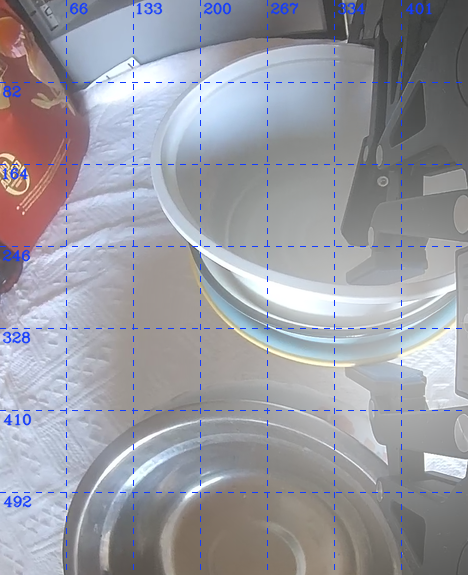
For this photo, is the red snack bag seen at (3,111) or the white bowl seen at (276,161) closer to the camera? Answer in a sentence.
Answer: The closer one is the white bowl.
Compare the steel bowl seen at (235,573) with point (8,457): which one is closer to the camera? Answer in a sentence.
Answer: The steel bowl seen at (235,573) is closest.
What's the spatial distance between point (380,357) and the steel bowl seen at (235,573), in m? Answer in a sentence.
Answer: My estimate is 0.146m.
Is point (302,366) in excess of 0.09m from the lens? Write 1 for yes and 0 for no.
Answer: 1
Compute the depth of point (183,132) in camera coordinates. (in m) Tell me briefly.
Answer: Close to 0.141m.
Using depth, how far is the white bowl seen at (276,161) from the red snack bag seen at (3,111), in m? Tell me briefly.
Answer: roughly 0.249m
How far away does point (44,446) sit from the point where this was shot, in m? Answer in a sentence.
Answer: That's 0.234m.
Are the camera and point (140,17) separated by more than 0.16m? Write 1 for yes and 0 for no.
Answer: 1
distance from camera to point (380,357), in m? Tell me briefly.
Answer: Close to 0.119m.
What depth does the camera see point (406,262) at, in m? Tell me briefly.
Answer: Maybe 0.094m.
